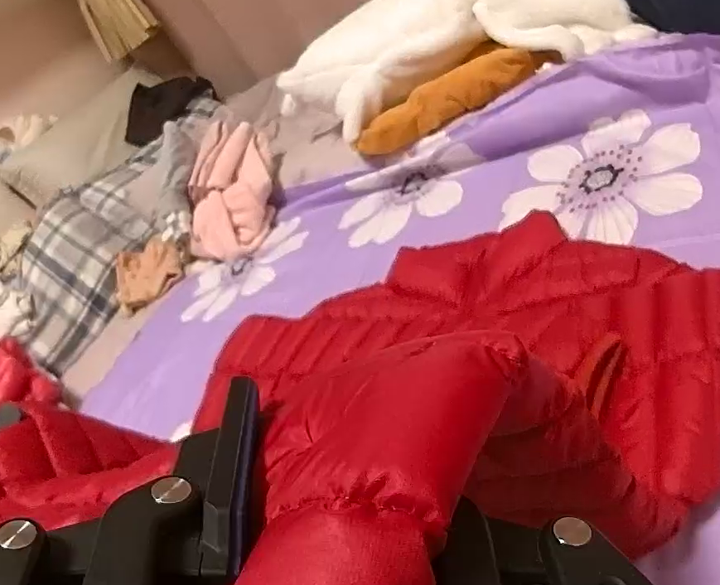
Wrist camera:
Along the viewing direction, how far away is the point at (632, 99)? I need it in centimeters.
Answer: 51.5
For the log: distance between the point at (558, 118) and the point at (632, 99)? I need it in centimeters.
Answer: 10.0
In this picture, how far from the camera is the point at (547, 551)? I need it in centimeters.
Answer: 7.2
